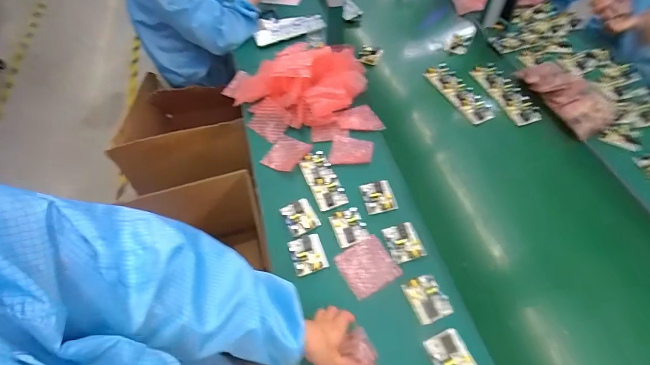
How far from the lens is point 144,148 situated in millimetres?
1053

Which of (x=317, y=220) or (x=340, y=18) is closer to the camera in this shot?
(x=317, y=220)

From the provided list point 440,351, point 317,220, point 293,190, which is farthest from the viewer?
point 293,190

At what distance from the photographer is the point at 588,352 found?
2.712 ft

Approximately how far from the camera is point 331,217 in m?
0.743

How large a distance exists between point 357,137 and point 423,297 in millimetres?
431

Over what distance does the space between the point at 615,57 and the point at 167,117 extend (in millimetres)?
1801

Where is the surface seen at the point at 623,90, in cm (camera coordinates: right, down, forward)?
(88.2, -27.1, 96.4)

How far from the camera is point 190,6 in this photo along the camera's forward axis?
1.029m

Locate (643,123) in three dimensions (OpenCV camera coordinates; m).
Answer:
(0.875, -0.163, 0.896)

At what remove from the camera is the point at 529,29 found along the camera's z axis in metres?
1.128

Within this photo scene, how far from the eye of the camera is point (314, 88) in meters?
0.872

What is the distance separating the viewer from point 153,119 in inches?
57.81

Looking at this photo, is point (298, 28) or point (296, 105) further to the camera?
point (298, 28)

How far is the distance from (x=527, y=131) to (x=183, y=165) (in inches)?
41.54

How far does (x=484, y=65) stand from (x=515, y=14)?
32.0 cm

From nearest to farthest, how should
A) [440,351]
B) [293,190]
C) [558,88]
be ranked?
[440,351], [293,190], [558,88]

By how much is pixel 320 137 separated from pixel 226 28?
577 mm

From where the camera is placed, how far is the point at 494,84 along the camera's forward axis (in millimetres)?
988

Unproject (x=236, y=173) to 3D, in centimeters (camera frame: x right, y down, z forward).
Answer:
(-22.9, -2.2, 84.3)

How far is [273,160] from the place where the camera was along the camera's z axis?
84.4cm

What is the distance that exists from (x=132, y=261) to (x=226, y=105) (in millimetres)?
1165

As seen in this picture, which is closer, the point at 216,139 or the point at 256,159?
the point at 256,159
